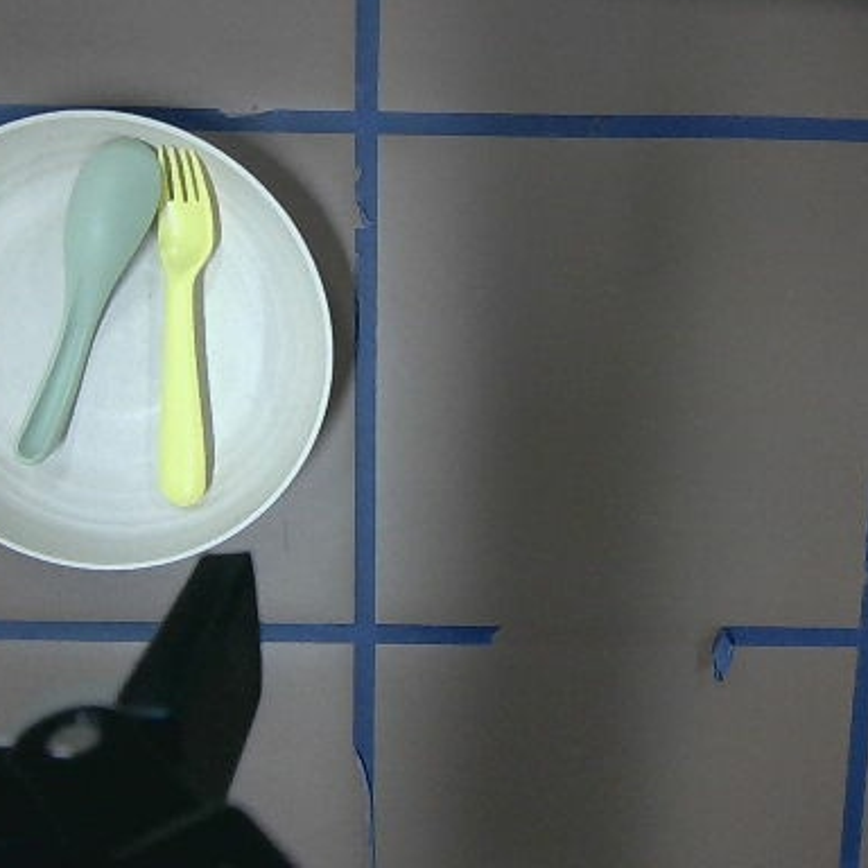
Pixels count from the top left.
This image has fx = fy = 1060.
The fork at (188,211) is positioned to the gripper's left.
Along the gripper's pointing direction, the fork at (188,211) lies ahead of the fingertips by 0.302m.
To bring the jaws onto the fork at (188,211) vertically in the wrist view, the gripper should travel 0.024m up.
